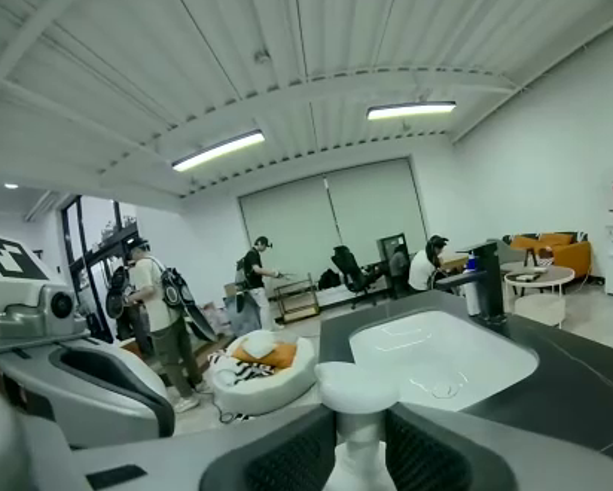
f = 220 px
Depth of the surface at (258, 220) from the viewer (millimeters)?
about 4581 mm

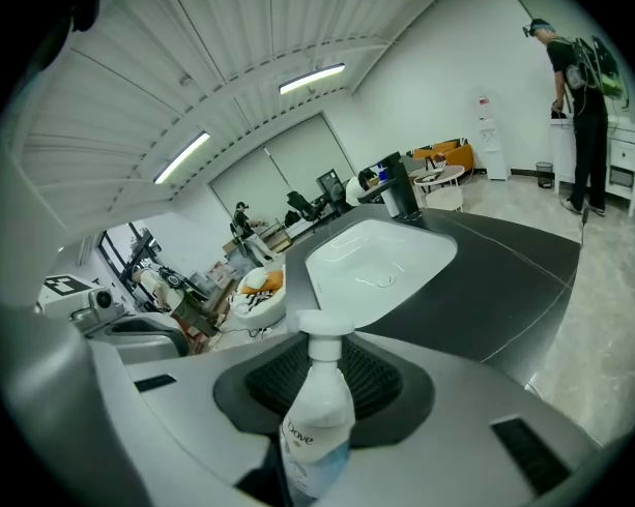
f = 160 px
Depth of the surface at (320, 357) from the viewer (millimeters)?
about 98 mm

